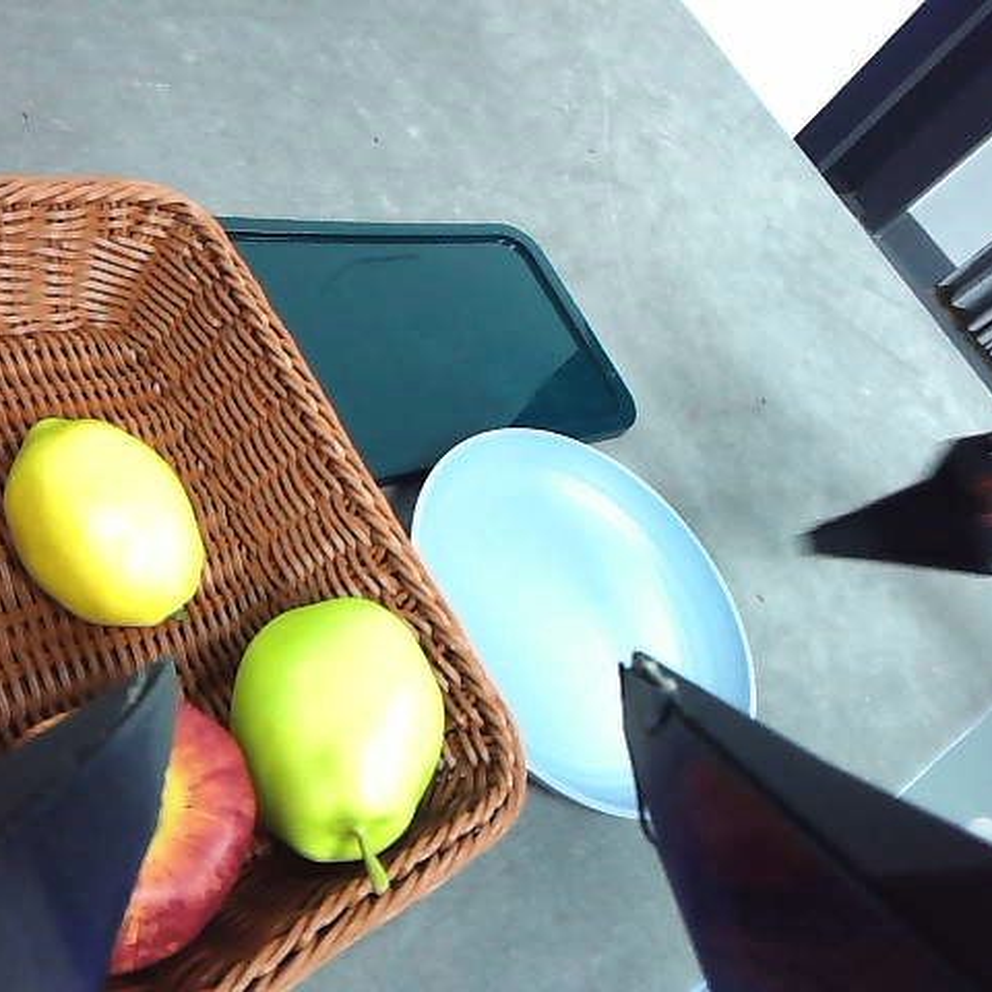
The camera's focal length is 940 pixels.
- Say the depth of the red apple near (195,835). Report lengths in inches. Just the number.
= 10.2
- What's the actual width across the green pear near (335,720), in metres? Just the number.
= 0.070
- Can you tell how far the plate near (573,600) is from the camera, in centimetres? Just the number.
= 47.9
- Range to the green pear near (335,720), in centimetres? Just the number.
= 28.2
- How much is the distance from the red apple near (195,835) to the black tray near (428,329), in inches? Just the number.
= 13.2
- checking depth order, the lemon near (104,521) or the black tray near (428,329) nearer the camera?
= lemon
